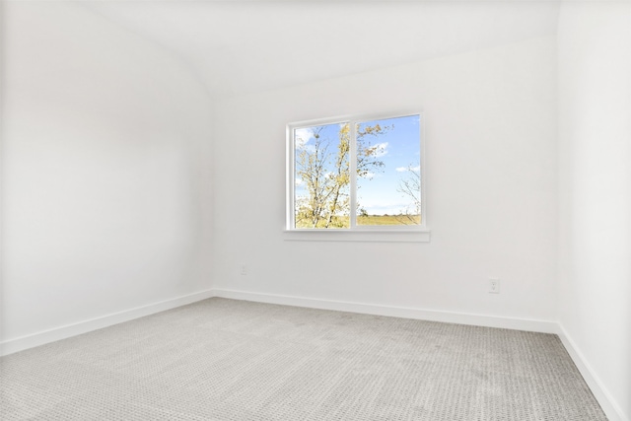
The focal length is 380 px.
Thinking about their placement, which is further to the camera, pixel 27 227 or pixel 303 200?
pixel 303 200

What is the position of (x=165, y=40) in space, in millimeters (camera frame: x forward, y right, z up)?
(3570, -1428, 1610)

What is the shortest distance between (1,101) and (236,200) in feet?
7.23

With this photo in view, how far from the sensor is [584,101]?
6.87 feet

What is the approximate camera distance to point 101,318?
305 centimetres

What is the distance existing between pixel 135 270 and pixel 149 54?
79.9 inches

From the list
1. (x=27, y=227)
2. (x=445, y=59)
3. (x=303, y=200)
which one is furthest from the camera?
(x=303, y=200)

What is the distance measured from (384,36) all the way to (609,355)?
2704mm

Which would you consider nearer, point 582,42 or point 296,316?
point 582,42

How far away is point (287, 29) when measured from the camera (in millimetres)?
3279

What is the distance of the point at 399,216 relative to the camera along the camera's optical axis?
350 cm

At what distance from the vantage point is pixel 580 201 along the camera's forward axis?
7.25ft

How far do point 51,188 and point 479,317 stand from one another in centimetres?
343

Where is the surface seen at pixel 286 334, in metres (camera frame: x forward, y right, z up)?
(2.83, -0.22, -0.94)

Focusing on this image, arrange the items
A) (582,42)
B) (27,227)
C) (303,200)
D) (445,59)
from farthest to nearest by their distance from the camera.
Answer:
(303,200), (445,59), (27,227), (582,42)

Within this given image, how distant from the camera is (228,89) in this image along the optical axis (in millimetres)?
4203

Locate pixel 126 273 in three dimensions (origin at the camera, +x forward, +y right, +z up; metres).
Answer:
(3.31, -1.66, -0.56)

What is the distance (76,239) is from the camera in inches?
114

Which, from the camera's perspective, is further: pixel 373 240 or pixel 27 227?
pixel 373 240

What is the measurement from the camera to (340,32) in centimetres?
323

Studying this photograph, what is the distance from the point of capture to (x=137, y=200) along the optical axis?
342 cm

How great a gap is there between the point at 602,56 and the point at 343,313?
106 inches

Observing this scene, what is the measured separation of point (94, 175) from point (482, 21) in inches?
130
